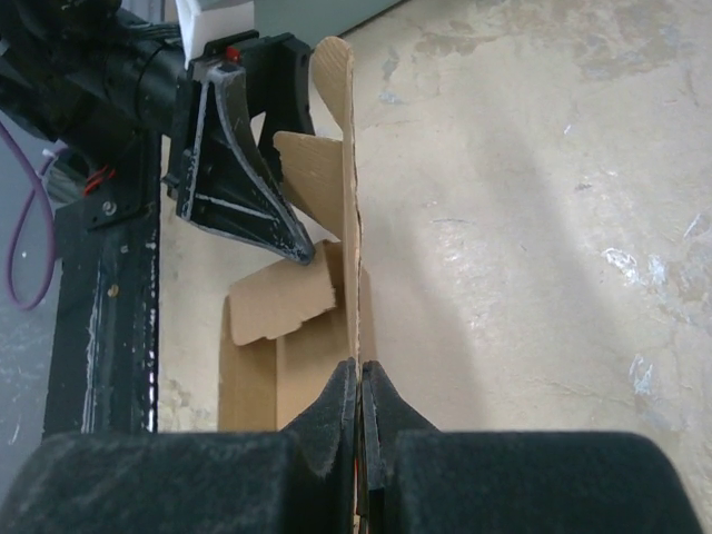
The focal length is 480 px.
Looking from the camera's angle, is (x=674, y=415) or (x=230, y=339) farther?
(x=230, y=339)

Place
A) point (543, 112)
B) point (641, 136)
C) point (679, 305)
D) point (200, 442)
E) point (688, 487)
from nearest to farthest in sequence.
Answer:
point (200, 442) < point (688, 487) < point (679, 305) < point (641, 136) < point (543, 112)

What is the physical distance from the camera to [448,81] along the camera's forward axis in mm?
428

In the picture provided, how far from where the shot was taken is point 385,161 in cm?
41.8

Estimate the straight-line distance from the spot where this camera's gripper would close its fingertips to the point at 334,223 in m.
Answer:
0.15

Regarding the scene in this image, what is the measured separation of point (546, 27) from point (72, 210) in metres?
0.51

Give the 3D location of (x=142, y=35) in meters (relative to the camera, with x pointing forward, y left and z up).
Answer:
(0.288, 0.126, 0.137)

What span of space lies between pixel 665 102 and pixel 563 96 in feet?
0.24

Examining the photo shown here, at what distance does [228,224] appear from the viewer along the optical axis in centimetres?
30.4

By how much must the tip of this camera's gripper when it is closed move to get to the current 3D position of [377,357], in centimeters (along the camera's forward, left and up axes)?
(20.5, -1.4, -3.8)

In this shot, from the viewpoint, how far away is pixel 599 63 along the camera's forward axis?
0.38 metres

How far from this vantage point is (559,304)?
0.32 m

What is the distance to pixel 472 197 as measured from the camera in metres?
0.38

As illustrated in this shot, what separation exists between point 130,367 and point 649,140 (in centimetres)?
45.4

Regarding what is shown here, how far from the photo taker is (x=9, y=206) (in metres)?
0.57

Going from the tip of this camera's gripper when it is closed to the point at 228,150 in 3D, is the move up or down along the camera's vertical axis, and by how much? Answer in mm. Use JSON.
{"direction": "up", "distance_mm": 95}

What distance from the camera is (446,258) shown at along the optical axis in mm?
364

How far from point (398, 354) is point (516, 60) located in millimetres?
271

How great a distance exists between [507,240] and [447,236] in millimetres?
45

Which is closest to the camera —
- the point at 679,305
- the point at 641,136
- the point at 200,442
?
the point at 200,442

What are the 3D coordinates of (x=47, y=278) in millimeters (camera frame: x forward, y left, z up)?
(494, 313, -12)

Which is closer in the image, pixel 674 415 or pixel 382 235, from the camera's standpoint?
pixel 674 415

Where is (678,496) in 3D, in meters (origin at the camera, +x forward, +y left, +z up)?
(0.031, -0.022, -0.015)

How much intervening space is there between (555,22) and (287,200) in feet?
0.98

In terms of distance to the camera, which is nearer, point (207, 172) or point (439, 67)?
point (207, 172)

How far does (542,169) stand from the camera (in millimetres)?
366

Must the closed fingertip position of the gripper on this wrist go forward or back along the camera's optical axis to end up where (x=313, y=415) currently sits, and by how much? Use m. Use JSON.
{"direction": "back", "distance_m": 0.050}
